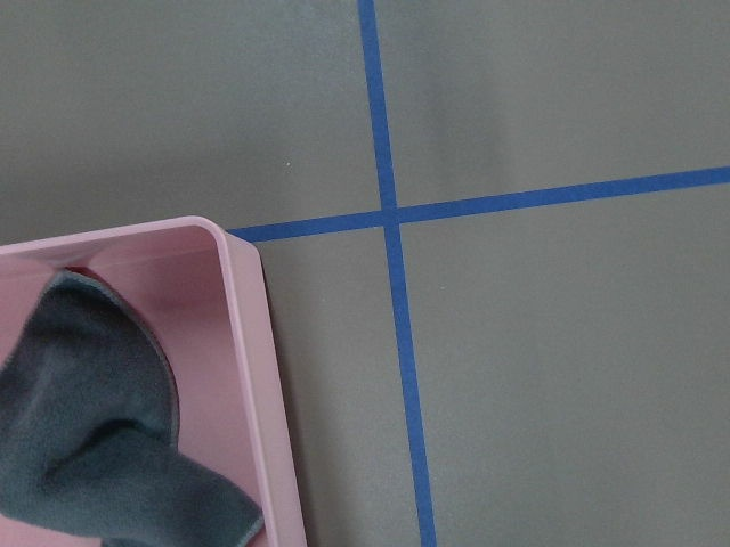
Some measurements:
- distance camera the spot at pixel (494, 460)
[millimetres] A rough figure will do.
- About 344 mm.
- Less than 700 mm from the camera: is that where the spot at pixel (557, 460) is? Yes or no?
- Yes.
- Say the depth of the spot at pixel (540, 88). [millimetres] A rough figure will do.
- 331 mm from the camera.
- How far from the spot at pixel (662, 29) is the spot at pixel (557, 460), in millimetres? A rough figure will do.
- That's roughly 282 mm.
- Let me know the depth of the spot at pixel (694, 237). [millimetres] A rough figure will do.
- About 333 mm.
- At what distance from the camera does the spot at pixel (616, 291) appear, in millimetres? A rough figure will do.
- It's 336 mm away.
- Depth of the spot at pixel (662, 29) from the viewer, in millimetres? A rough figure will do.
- That's 327 mm.
